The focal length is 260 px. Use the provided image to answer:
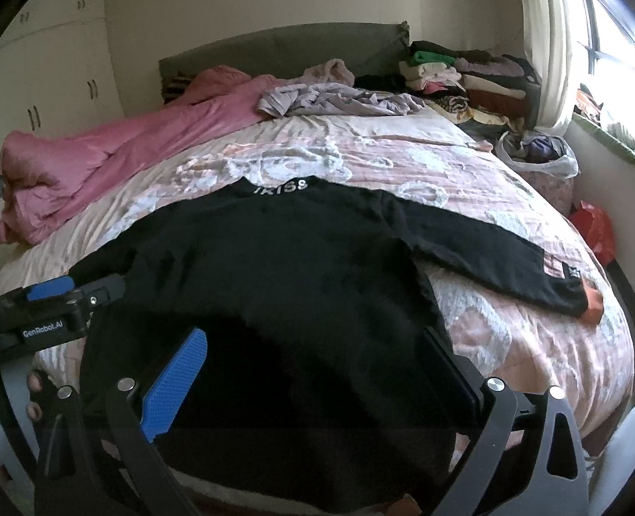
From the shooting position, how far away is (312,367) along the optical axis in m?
0.190

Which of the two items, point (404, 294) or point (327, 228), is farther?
point (327, 228)

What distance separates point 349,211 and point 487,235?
20.7 cm

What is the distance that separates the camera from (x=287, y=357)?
19.5 cm

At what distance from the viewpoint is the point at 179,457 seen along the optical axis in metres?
0.142

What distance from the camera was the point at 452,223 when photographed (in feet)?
1.082

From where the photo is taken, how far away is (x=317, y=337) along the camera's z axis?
21.1 cm

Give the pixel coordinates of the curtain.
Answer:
(544, 47)

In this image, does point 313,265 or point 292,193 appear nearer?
point 313,265

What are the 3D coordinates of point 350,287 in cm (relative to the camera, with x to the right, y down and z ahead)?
(3.4, 3.0, 26.3)

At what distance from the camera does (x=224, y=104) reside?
907mm

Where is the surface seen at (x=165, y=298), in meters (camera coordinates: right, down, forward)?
(-0.174, 0.047, 0.254)

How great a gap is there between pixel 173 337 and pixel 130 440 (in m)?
0.210

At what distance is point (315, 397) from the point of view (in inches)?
6.99

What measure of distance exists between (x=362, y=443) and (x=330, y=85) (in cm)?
128.7

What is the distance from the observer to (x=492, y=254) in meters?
0.272

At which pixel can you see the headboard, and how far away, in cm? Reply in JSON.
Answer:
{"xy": [281, 47], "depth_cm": 145.2}

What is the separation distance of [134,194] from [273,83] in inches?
51.78

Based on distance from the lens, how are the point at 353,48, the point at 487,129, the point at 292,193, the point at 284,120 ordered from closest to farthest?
1. the point at 292,193
2. the point at 284,120
3. the point at 487,129
4. the point at 353,48
